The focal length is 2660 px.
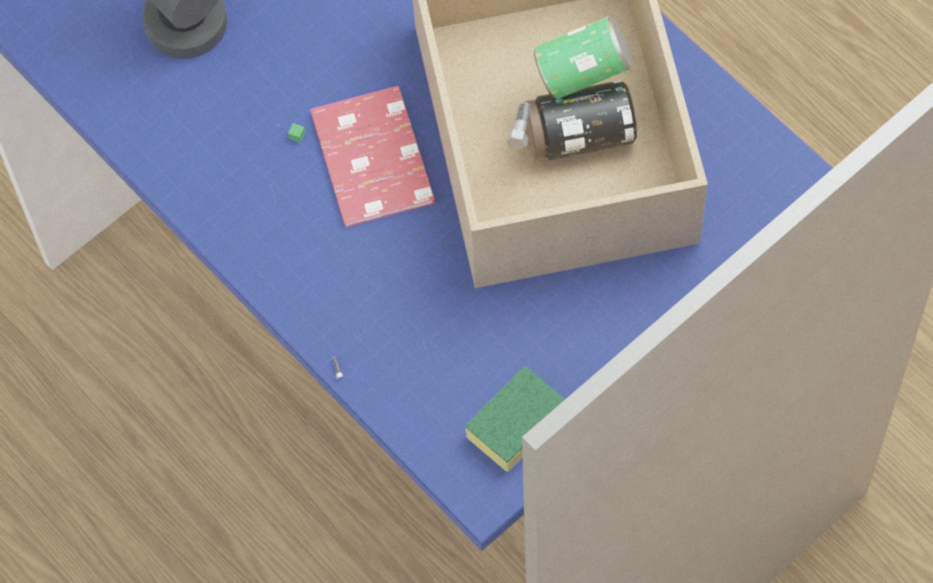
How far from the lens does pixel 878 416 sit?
3.891 metres

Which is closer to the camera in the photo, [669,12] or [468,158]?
[468,158]

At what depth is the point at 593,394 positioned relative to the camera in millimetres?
2779

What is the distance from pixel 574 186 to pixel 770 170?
260 millimetres

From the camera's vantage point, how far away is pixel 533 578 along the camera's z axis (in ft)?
10.342

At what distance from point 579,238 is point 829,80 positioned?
1319mm

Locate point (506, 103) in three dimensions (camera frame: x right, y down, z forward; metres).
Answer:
(0.054, -0.251, 3.558)

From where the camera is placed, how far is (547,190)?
3502 mm

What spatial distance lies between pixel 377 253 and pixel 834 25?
143.1cm

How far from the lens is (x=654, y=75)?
3.508 m

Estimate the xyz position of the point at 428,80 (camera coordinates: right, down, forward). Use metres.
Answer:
(-0.050, -0.282, 3.552)

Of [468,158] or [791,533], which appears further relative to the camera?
[791,533]

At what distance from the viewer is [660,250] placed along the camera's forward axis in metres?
3.462

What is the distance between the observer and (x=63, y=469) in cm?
431.4

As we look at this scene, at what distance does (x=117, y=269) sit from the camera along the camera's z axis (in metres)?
4.461

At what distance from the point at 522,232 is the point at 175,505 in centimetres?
117.4

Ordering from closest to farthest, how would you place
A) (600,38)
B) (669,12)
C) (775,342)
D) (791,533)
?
1. (775,342)
2. (600,38)
3. (791,533)
4. (669,12)
